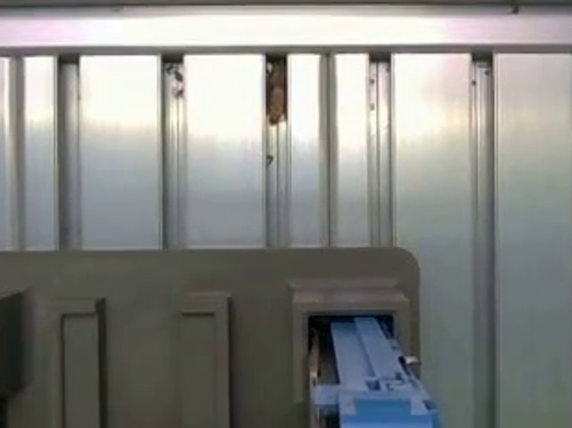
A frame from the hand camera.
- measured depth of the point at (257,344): 0.27 m
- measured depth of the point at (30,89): 0.29 m
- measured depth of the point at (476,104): 0.28 m
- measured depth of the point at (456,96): 0.28 m
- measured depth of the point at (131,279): 0.28 m
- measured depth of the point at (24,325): 0.28 m
